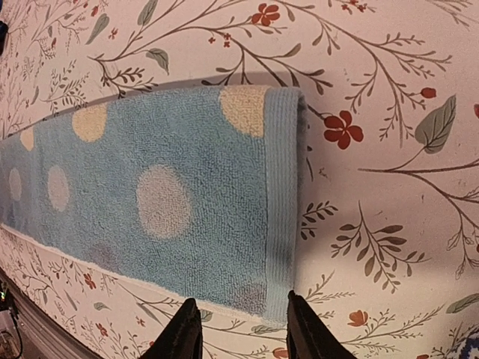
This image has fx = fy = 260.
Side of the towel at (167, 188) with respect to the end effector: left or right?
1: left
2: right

1: left

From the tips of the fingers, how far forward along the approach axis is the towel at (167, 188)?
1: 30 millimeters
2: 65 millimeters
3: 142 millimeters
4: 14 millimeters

2: 65 millimeters

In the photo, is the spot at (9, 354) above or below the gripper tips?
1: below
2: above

1: below

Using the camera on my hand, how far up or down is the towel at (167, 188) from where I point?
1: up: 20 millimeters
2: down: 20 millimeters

1: up: 20 millimeters

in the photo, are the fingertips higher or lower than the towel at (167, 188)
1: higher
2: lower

2: lower

